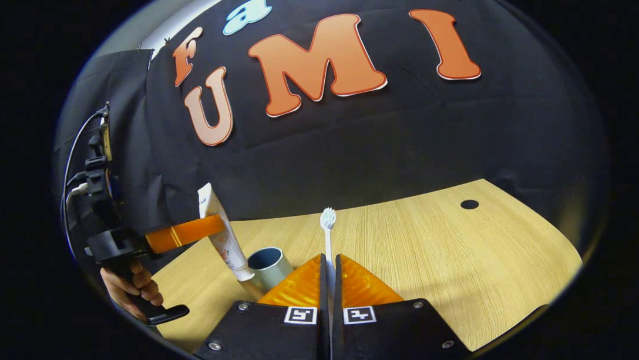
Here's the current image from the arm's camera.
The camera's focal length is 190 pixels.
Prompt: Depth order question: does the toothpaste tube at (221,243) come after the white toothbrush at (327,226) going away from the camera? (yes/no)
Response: yes

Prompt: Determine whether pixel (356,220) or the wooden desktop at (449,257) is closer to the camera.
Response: wooden desktop at (449,257)

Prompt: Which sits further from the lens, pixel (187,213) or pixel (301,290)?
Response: pixel (187,213)

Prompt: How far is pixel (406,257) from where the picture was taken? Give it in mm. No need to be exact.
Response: 288

